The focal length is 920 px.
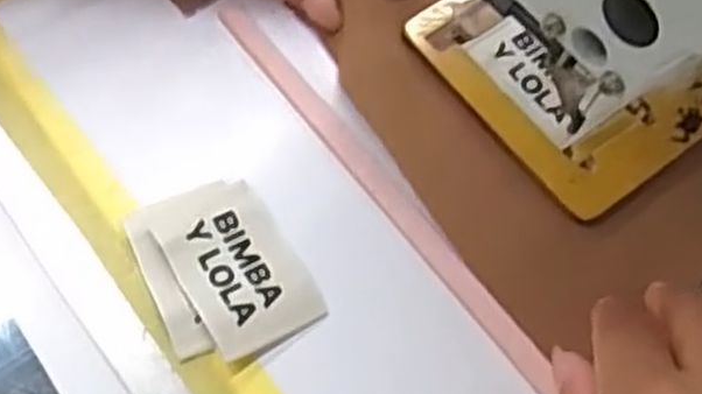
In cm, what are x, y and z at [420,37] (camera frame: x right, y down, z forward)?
(2.7, -6.3, 36.8)

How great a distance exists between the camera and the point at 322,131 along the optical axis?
348 millimetres

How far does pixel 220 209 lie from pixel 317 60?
75mm

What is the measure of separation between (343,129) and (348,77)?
2.1 cm

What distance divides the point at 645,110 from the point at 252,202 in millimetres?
158

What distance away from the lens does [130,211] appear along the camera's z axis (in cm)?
32.2

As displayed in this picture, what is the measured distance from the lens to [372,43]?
353 millimetres

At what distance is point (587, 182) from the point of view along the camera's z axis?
13.83 inches

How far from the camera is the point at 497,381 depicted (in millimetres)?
318

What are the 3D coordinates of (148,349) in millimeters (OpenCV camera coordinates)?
(-68, 51, 306)

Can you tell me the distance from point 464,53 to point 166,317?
0.520 ft

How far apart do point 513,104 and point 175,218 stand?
14.1 centimetres

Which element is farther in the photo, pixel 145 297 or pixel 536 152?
pixel 536 152

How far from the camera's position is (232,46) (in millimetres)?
355

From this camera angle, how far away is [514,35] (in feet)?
1.239

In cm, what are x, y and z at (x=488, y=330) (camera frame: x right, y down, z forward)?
(4.7, 4.6, 32.4)

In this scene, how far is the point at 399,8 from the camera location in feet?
1.238

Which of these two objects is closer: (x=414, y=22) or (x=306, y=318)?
(x=306, y=318)

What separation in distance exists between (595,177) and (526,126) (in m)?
0.032

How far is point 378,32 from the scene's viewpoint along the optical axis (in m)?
0.357

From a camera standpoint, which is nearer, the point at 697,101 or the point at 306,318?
the point at 306,318
